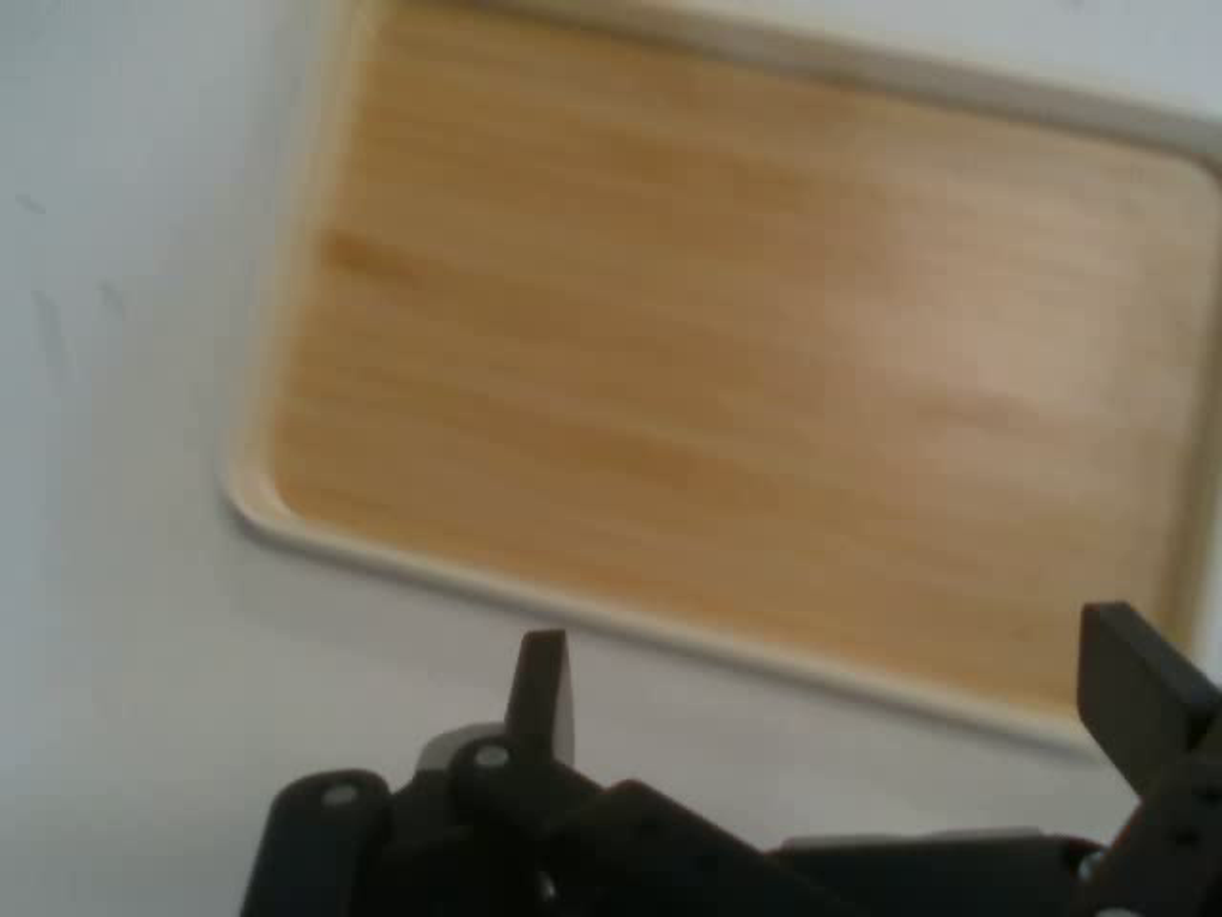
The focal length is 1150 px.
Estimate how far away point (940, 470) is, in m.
0.360
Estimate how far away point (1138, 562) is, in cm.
35.5
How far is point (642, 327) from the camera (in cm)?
37.3
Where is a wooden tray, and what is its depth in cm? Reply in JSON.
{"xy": [747, 363], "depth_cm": 36.9}
